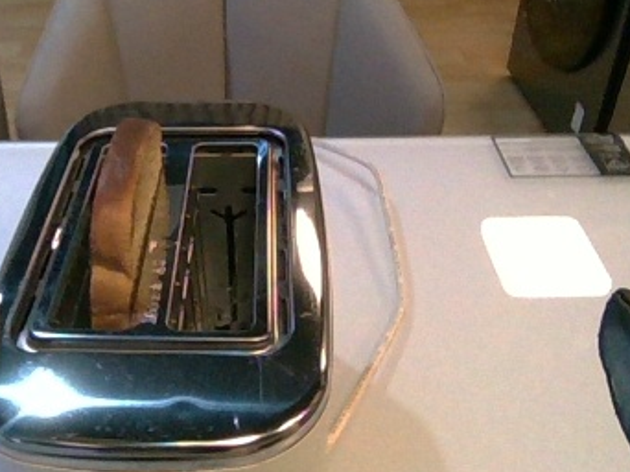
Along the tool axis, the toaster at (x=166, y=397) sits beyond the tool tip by 12.1 centimeters.
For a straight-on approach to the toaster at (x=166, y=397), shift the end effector 3.6 centimeters to the left and 15.6 centimeters down.
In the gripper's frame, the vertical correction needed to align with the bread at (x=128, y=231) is 12.7 centimeters down.
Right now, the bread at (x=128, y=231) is 23.5 centimeters from the gripper tips.
